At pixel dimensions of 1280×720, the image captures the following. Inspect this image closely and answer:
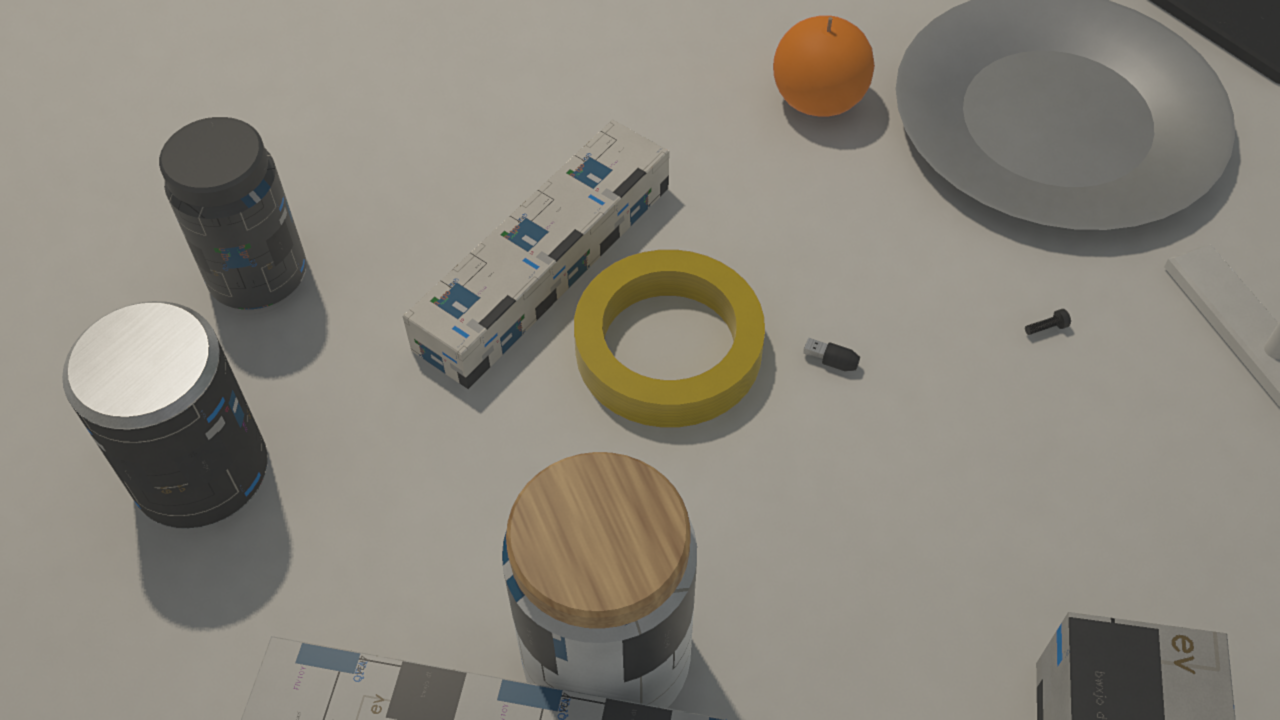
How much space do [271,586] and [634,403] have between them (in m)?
0.213

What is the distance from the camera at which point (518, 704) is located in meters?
0.602

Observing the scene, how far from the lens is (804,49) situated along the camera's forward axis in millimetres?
845

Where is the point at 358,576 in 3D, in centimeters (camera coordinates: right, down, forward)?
(-14.6, 11.3, 70.4)

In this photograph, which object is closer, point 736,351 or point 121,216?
point 736,351

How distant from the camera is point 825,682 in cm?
67.0

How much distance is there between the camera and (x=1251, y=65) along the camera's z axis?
2.980 ft

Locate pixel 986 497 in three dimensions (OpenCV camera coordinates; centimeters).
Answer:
(18.6, 7.4, 72.8)

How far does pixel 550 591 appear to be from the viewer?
549 millimetres

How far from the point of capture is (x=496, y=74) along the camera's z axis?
0.911 m

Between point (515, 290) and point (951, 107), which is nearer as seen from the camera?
point (515, 290)

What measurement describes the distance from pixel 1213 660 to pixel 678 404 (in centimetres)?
29.0

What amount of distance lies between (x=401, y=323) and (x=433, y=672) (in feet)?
0.821

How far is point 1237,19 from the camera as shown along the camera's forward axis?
0.920 meters

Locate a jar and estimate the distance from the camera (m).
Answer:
(233, 212), 0.727 m

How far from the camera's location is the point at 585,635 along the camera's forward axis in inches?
21.93

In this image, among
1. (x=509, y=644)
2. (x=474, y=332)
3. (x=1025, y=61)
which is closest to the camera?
(x=509, y=644)

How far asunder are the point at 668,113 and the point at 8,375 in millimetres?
432
